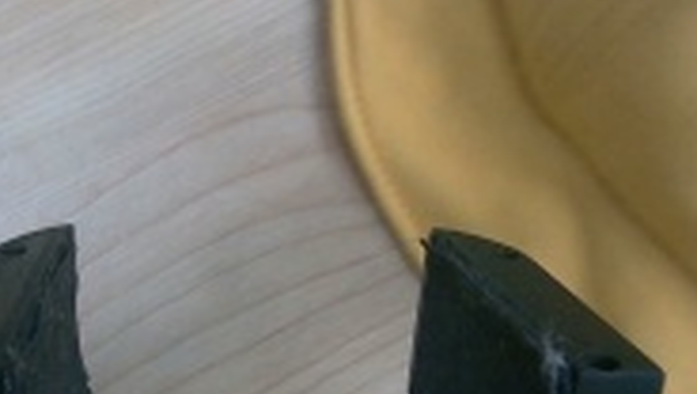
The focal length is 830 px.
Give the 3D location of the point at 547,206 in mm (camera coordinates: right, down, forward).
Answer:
(40, 3, 186)

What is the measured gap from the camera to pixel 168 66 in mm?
206

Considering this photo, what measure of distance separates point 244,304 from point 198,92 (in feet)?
0.180

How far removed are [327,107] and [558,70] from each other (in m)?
0.060

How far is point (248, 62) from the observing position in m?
0.210

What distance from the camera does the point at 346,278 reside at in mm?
196

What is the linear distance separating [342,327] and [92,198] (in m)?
0.067

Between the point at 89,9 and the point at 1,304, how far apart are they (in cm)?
14.3

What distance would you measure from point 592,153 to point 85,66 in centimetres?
11.8

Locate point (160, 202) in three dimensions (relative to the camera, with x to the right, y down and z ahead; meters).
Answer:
(-0.045, 0.001, 0.195)

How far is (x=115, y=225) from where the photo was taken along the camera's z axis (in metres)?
0.191

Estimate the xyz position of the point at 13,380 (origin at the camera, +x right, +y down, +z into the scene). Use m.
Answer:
(-0.031, 0.017, 0.071)

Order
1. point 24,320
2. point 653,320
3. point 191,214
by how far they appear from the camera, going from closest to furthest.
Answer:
point 24,320 < point 653,320 < point 191,214

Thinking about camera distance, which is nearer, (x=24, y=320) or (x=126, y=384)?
(x=24, y=320)

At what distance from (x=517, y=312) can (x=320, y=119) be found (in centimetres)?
12.7

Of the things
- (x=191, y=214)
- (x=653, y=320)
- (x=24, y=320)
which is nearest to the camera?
(x=24, y=320)

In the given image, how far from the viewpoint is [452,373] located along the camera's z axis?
98 millimetres

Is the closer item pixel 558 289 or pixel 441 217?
pixel 558 289

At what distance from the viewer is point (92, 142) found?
197mm

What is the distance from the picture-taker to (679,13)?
146mm

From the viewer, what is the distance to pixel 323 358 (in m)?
0.190

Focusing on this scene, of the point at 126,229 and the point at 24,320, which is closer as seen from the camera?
the point at 24,320

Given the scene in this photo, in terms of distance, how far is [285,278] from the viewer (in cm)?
19.4
